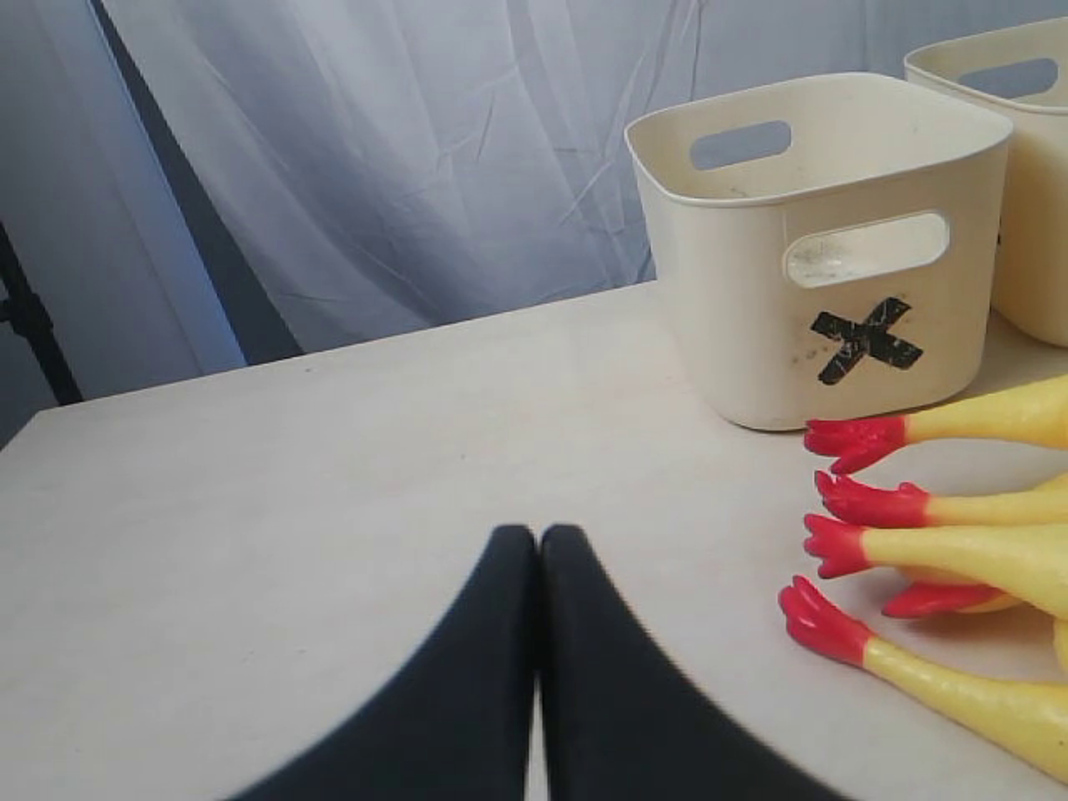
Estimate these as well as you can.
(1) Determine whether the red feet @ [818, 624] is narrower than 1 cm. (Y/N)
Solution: N.
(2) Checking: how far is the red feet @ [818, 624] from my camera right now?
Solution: I'd estimate 322 mm.
